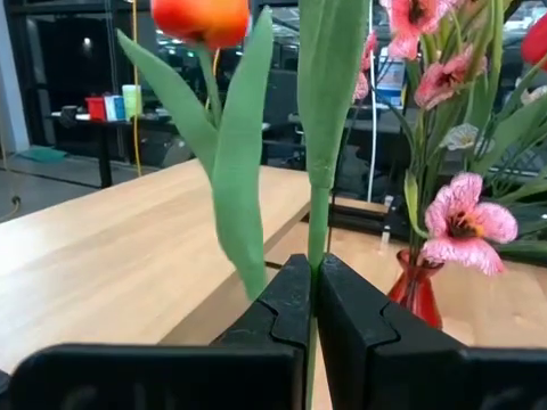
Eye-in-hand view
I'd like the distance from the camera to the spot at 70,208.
Somewhere near 32 cm.

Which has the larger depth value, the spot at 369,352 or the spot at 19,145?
The spot at 19,145 is deeper.

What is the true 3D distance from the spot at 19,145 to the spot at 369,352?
About 480 cm.

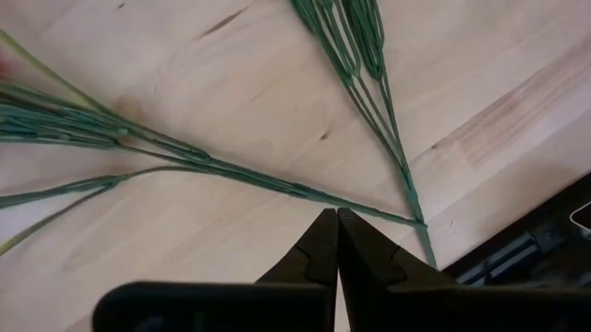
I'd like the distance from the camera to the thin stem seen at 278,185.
Somewhere near 20 cm.

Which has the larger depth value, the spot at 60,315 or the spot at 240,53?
The spot at 60,315 is deeper.

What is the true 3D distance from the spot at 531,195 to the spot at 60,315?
About 36 cm.

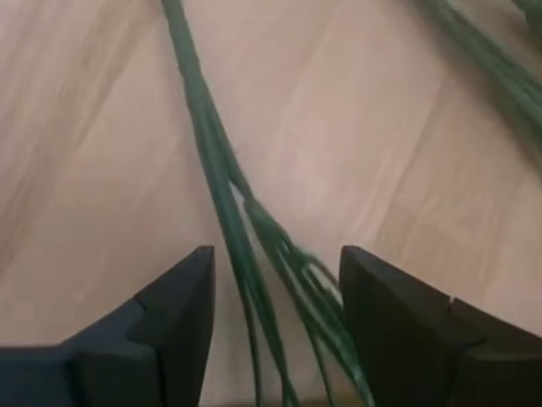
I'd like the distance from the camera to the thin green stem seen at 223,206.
Somewhere near 11 cm.

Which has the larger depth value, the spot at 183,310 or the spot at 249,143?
The spot at 249,143 is deeper.

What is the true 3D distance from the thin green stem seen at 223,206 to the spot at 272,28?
About 6 cm.

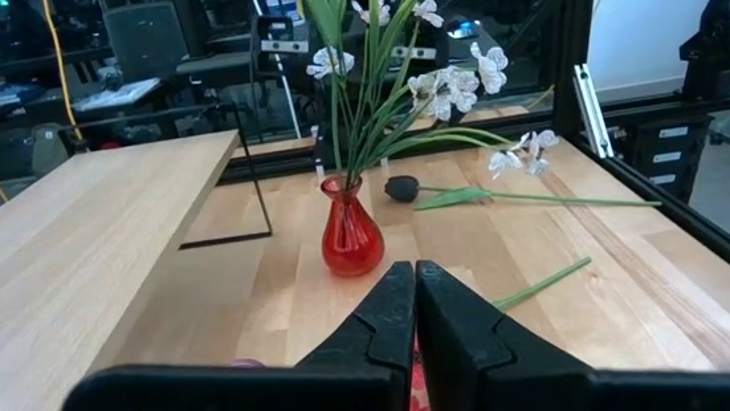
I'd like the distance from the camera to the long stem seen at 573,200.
Somewhere near 54 cm.

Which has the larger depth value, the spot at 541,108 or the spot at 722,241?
The spot at 541,108 is deeper.

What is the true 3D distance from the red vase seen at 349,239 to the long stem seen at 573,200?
About 30 cm.

